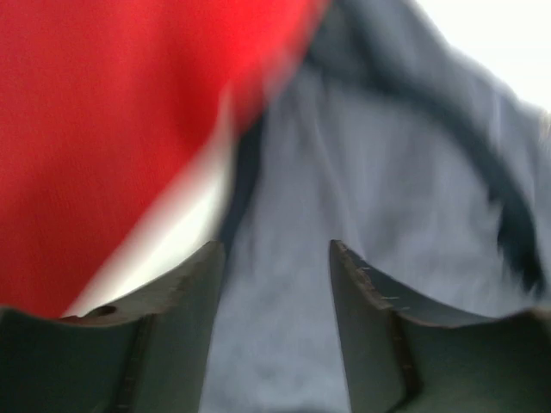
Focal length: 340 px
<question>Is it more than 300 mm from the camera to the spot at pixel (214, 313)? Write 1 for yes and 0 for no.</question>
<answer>0</answer>
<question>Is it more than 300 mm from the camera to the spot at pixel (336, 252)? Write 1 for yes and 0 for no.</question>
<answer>0</answer>
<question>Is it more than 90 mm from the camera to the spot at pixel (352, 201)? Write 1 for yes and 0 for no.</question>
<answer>1</answer>
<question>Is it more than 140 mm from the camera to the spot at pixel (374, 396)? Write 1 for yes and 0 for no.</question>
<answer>0</answer>
